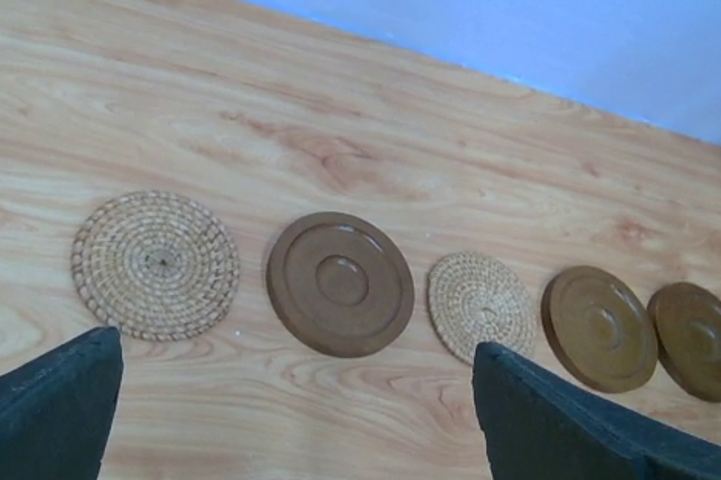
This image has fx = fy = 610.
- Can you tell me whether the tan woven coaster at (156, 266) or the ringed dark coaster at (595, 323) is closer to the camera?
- the tan woven coaster
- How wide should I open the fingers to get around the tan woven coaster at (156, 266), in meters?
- 0.11 m
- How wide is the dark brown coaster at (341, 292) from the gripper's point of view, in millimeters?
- 108 mm
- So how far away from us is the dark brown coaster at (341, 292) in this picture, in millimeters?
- 427 mm
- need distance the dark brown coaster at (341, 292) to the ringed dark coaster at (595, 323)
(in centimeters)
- 23 cm
